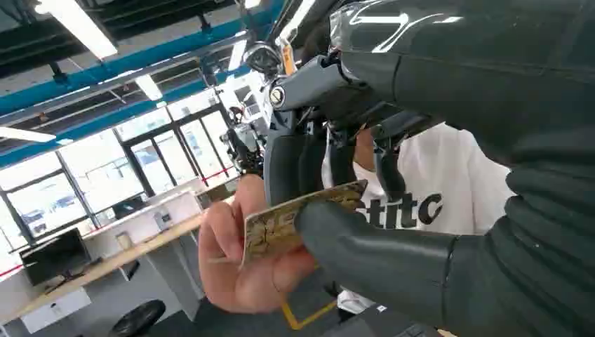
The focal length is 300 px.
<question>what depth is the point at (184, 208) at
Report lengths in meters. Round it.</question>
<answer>2.8 metres.</answer>
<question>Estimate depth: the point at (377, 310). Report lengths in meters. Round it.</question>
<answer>0.6 metres.</answer>
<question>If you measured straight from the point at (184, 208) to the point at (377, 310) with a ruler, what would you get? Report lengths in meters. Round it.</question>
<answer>2.5 metres.</answer>
